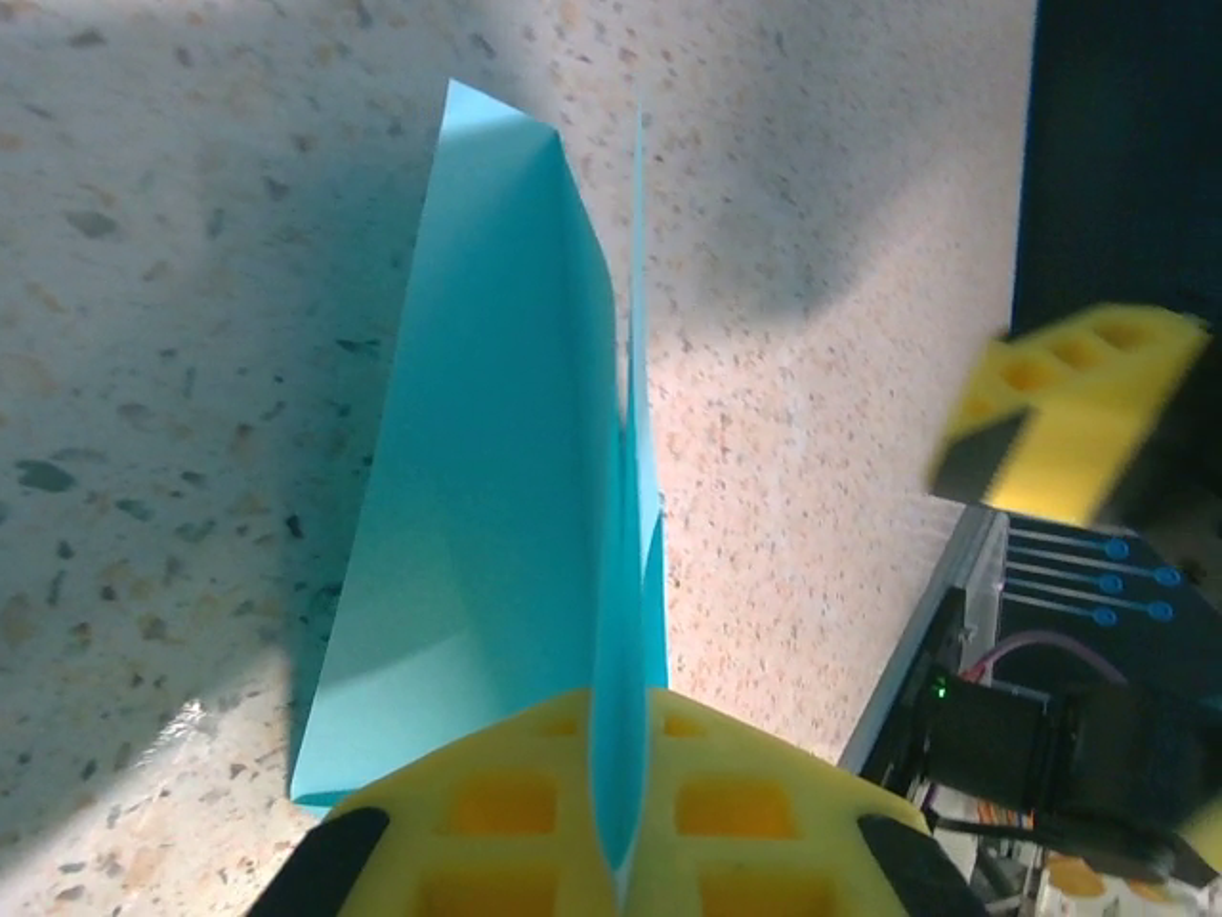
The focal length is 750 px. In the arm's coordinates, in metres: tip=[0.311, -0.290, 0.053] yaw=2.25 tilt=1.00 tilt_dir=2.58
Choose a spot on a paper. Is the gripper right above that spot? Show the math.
Paper: pixel (487, 497)
Where the gripper would land: (408, 648)
Gap right in the picture ≈ 0.016 m
Gap up in the picture ≈ 0.021 m
Picture right, in the arm's axes = (cos(yaw), sin(yaw)) = (cos(2.25), sin(2.25)) = (-0.628, 0.778)
Picture up, in the arm's axes = (-sin(yaw), cos(yaw)) = (-0.778, -0.628)
Move = gap right × picture right + gap up × picture up = 0.016 × (-0.628, 0.778) + 0.021 × (-0.778, -0.628) = (-0.026, -0.001) m
Goal = tip + move = (0.311, -0.290) + (-0.026, -0.001) = (0.285, -0.291) m
Length of the move = √((-0.026)² + (-0.001)²) = 0.026 m
Lined up (within 0.02 m)? 0.026 ≥ 0.02, so no
